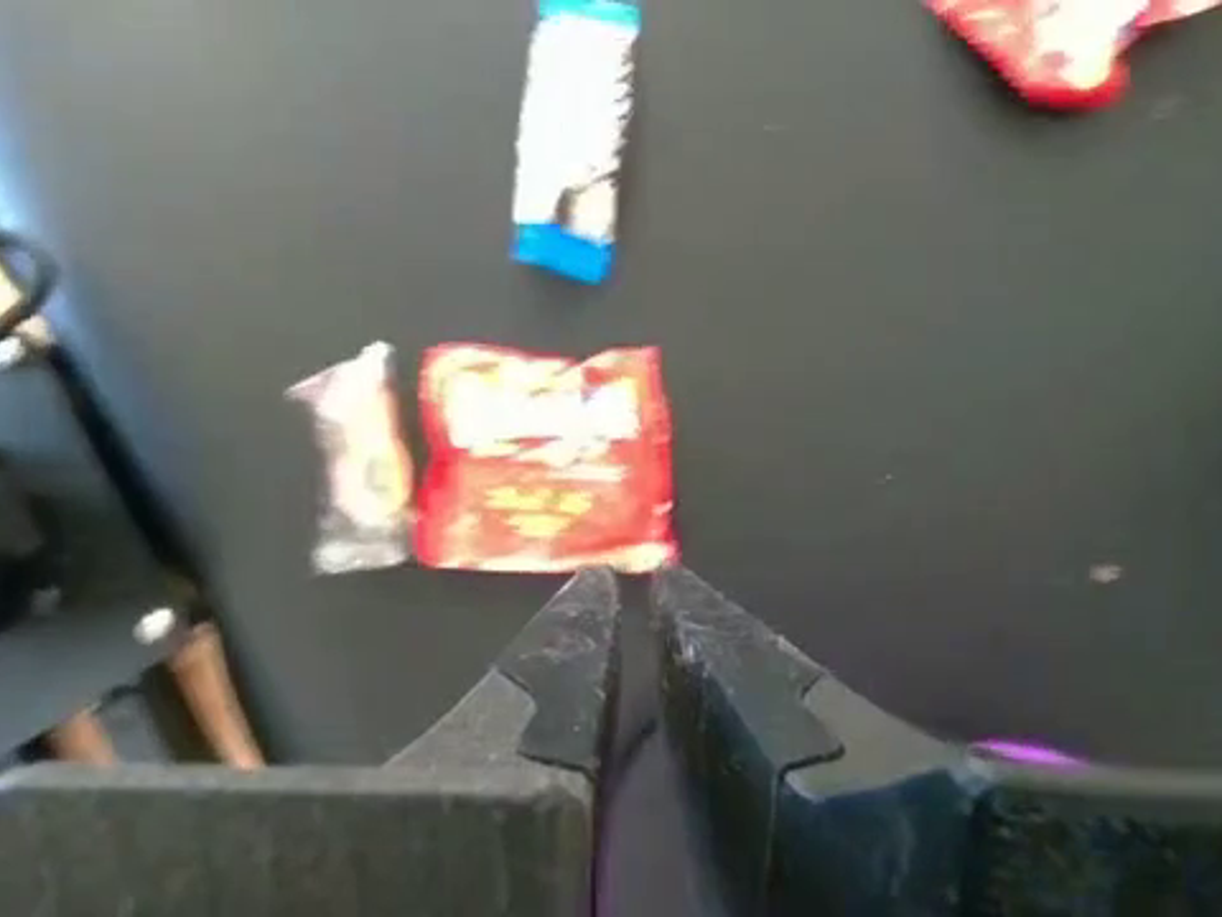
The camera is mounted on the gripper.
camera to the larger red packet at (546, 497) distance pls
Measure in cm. The distance between the camera and the larger red packet at (546, 497) comes out to 27.3 cm.
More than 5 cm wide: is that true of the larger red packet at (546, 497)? Yes
